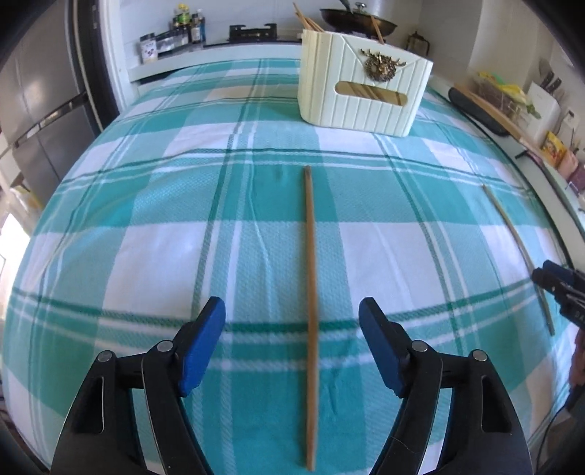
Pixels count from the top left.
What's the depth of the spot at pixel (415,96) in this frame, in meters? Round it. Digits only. 0.21
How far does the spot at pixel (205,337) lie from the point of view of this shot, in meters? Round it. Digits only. 0.09
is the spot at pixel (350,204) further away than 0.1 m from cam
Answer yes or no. Yes
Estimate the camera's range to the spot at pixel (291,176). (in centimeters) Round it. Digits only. 20
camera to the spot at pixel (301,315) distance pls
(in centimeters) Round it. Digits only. 13
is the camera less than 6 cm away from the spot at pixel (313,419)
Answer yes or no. No
